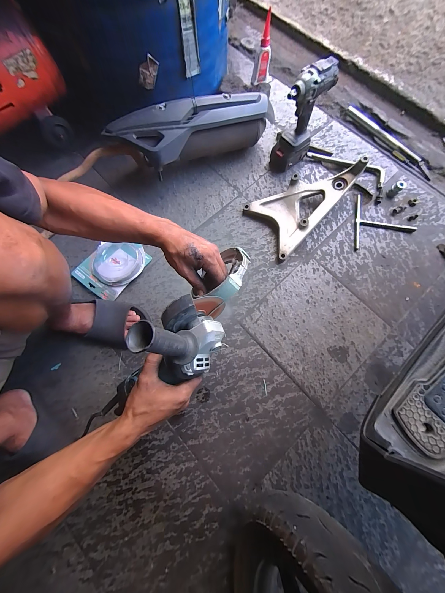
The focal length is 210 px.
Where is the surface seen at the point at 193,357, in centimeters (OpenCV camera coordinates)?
(-4.2, 8.4, 29.7)

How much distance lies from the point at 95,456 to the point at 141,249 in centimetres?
50.6

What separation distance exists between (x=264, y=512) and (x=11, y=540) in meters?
0.338

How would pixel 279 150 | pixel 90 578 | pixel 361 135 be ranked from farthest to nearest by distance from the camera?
pixel 361 135 → pixel 279 150 → pixel 90 578

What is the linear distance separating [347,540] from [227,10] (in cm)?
122.8

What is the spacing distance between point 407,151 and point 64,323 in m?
1.221

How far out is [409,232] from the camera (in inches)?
26.12

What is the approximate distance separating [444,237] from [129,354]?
989 millimetres

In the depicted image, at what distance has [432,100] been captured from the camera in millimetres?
836

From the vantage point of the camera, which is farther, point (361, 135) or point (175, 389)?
point (361, 135)

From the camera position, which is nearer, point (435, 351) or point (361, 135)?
point (435, 351)

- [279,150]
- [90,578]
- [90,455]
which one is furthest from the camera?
[279,150]

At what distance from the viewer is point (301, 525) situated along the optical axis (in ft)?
0.965

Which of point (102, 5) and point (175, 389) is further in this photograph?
point (102, 5)

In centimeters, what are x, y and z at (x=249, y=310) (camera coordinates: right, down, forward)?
(7.2, 3.9, 60.5)

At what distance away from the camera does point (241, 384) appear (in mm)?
559

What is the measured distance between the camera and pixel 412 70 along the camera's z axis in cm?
87.6

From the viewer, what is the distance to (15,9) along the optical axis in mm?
497

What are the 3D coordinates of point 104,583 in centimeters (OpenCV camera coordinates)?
(-24.9, 60.1, 45.2)

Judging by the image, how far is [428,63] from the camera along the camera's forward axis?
2.902 feet

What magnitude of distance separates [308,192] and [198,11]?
55.8cm

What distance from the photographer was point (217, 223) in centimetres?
66.9

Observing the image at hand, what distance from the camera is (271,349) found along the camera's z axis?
579 mm
